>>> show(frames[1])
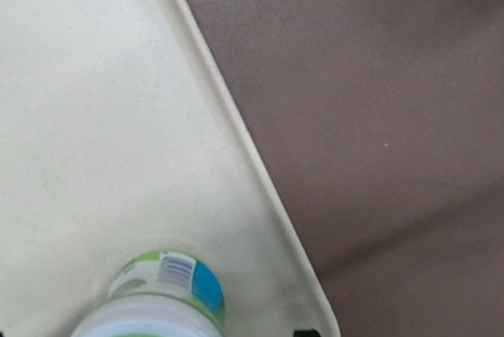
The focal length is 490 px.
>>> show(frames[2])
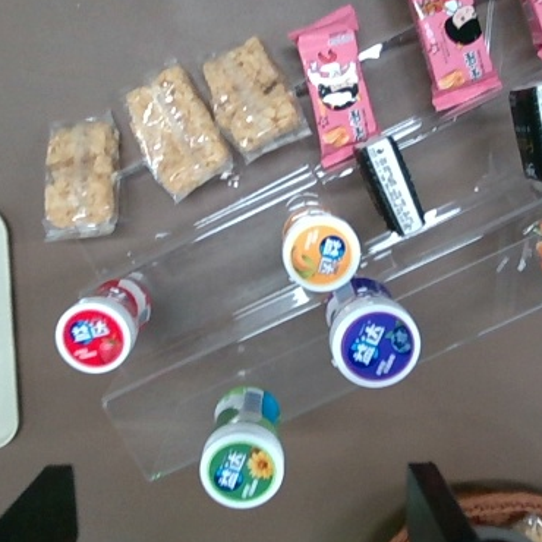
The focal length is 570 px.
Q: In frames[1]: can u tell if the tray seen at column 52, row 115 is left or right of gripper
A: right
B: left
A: B
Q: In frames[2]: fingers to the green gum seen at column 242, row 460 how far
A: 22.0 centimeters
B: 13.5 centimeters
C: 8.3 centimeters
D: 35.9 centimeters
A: A
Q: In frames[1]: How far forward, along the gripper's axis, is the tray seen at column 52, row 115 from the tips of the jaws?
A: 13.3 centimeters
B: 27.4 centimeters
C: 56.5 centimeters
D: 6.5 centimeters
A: D
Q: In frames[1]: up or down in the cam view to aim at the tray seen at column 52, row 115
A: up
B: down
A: A
